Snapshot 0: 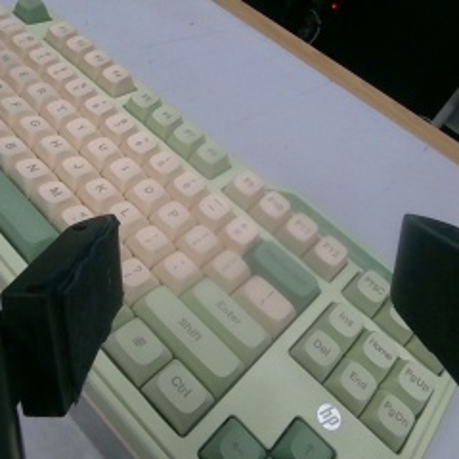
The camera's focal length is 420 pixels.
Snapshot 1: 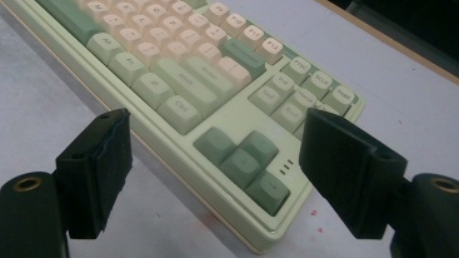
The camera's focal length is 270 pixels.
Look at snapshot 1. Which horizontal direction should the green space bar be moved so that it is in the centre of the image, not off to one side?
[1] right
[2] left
[1]
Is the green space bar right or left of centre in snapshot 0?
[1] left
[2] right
[1]
